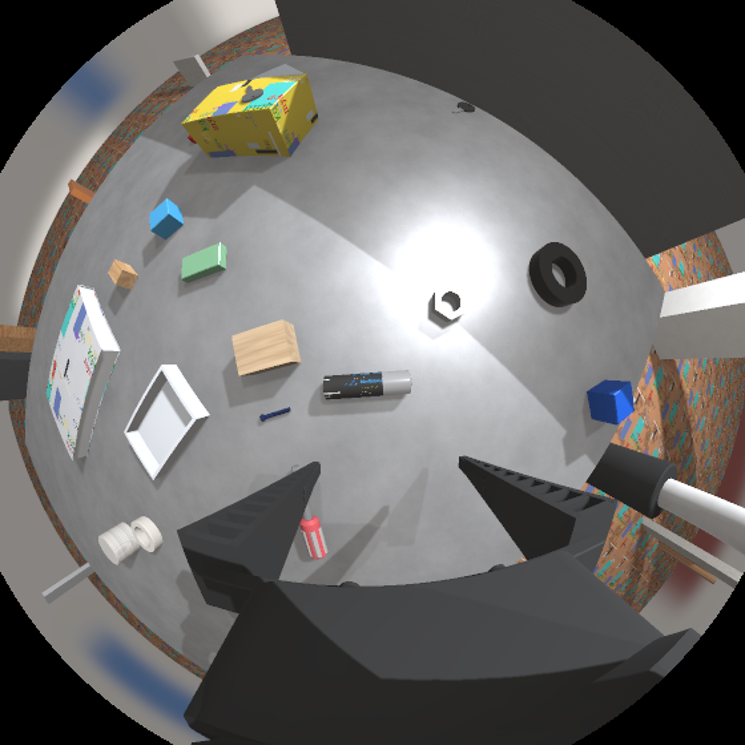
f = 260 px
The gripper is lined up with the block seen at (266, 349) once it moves 9.0 centimeters left and 7.6 centimeters up.
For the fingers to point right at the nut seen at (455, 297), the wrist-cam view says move up.
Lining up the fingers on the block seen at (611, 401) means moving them 20.6 centimeters right and 3.3 centimeters up.
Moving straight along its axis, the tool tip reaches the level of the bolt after 5.2 centimeters.
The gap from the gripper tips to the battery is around 6.2 centimeters.
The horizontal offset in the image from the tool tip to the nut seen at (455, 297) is 5.6 centimeters right.
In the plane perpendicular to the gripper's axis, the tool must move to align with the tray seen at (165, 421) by 22.7 centimeters left and 0.8 centimeters up.
